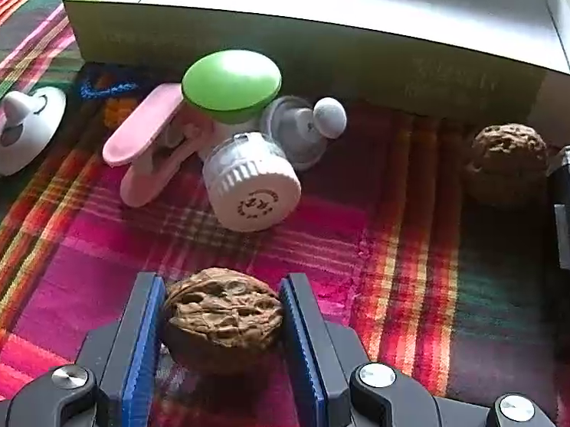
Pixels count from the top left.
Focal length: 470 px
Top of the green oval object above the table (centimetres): 3.0
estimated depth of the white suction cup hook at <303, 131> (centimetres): 15.2
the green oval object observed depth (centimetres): 15.2
